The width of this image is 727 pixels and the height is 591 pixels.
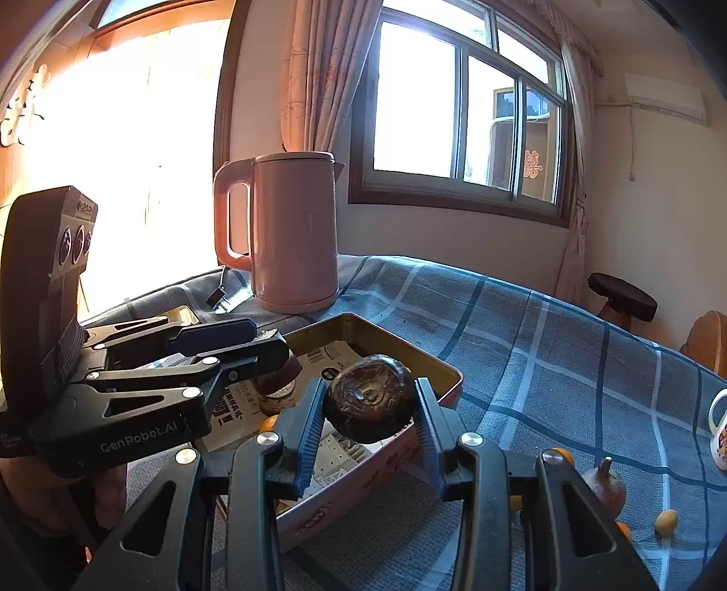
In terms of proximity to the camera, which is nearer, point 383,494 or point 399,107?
point 383,494

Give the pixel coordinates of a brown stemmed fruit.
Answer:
[605,487]

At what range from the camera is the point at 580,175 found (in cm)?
147.8

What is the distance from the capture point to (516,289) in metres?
0.363

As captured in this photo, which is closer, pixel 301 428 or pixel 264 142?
pixel 301 428

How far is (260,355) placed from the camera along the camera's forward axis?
13.5 centimetres

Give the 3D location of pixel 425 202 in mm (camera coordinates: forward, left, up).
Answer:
(1224, -275, 519)

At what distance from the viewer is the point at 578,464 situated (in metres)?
0.165

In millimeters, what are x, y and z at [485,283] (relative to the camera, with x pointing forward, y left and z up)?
(385, -175, 43)

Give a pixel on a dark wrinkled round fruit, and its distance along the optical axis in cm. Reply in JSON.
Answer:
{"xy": [370, 400], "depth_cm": 10.3}

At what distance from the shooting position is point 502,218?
4.786 feet

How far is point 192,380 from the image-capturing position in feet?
0.321

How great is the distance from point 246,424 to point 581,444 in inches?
12.10

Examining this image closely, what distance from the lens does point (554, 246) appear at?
1766 millimetres

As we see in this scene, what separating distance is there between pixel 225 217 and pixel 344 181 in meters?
0.804

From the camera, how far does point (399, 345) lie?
261mm

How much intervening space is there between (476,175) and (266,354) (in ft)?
5.408

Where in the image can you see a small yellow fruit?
(667,522)

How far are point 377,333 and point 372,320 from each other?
10.1 centimetres

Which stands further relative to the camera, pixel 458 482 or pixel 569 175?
pixel 569 175
